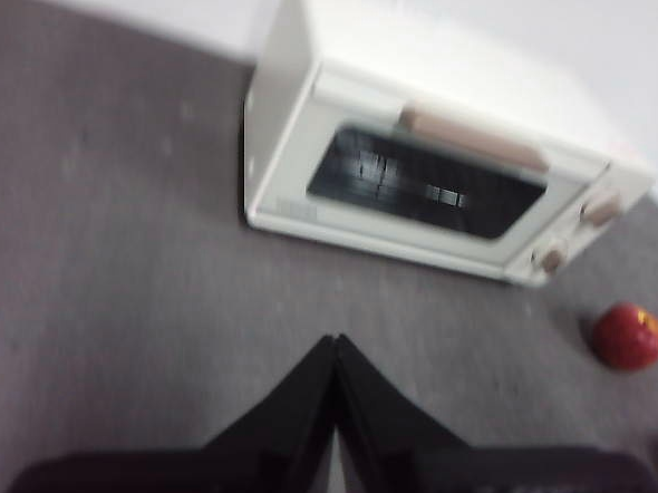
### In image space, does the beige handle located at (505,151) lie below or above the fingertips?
The beige handle located at (505,151) appears above the fingertips in the photo.

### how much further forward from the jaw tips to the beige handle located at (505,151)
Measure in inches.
Something like 12.8 in.

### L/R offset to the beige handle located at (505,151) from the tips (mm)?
For the beige handle located at (505,151): 143 mm right.

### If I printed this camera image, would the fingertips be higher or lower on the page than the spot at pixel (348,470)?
In the camera image, the fingertips appear higher than the spot at pixel (348,470).

